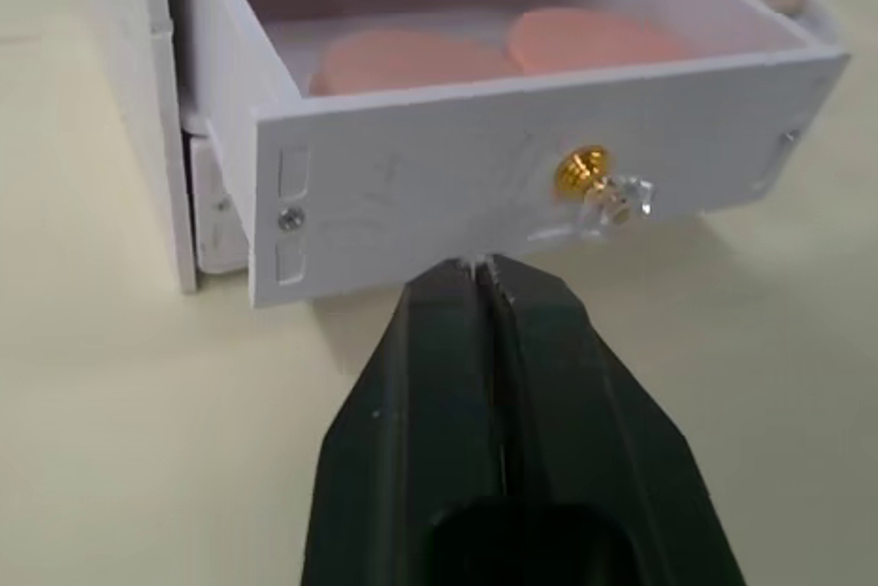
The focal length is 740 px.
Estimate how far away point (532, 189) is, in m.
0.152
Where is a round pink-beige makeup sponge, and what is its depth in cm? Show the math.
Pixel: (375, 59)
Opposite edges: (320, 66), (492, 49)
Span in the image = √((492 - 320)² + (66 - 49)²) = 173 px
True span ≈ 4.2 cm
Distance from the camera = focal length · true span / span in the image = 740 · 4.2 / 173 = 18.0 cm
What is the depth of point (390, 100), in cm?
12.7
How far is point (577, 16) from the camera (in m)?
0.208
